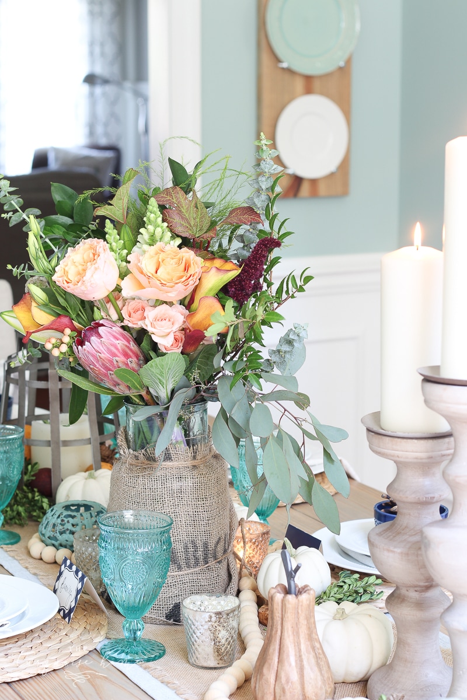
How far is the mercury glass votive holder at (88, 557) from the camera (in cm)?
209.7
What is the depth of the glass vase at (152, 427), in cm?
200.8
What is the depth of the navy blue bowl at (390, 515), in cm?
217.8
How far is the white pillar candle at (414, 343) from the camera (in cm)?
172.5
